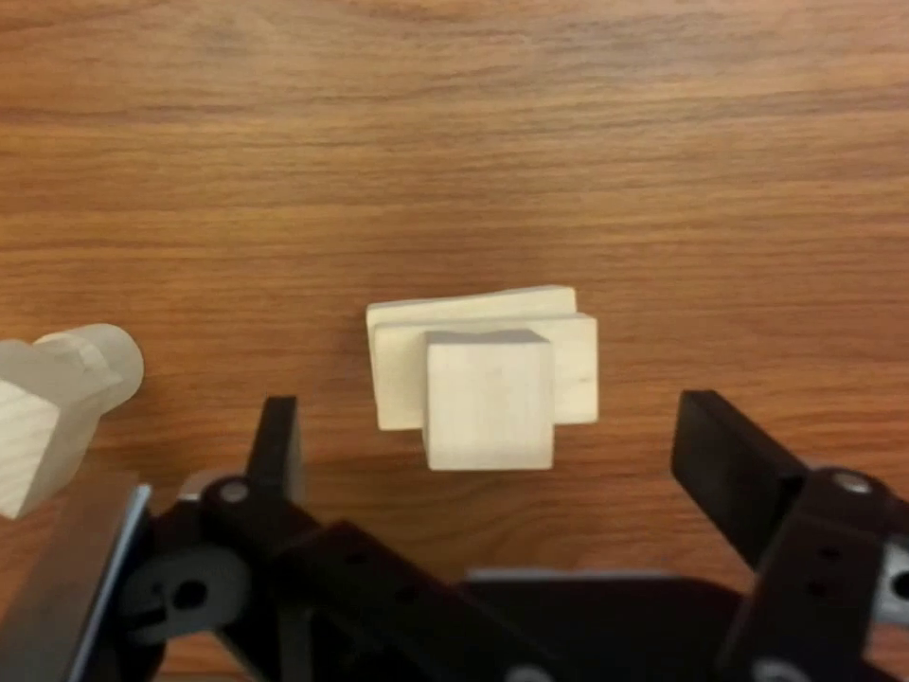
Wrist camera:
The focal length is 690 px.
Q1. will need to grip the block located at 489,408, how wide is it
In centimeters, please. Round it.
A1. 3

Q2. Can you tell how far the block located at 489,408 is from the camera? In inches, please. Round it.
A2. 7

